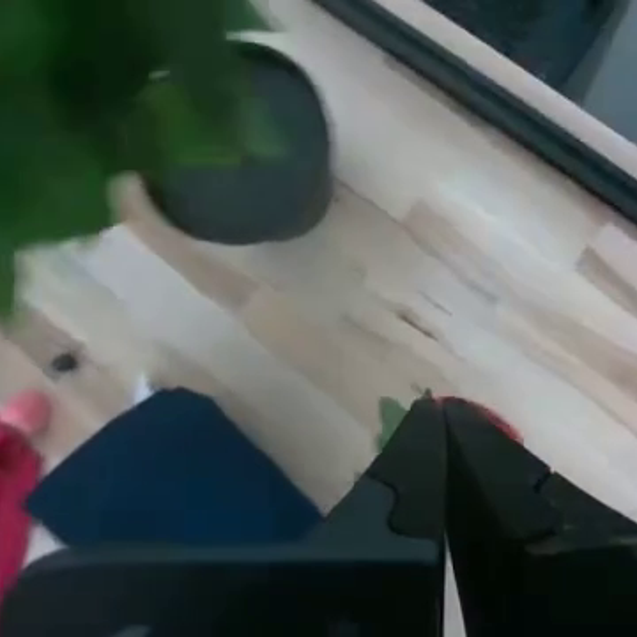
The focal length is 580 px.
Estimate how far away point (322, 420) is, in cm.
41.4
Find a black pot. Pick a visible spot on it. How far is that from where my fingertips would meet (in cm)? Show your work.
Where the fingertips would meet: at (439, 419), depth ≈ 10.9 cm
Black pot: at (250, 202), depth ≈ 32.8 cm
Ahead = object depth - fingertip depth = 32.8 - 10.9 = 21.9 cm
Right of the fingertips ≈ -8.7 cm
Down from the fingertips ≈ -8.6 cm
Distance = √(ahead² + right² + down²) = √(21.9² + (-8.7)² + (-8.6)²) = 25.1 cm
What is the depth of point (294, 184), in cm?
32.5
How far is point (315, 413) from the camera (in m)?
0.415
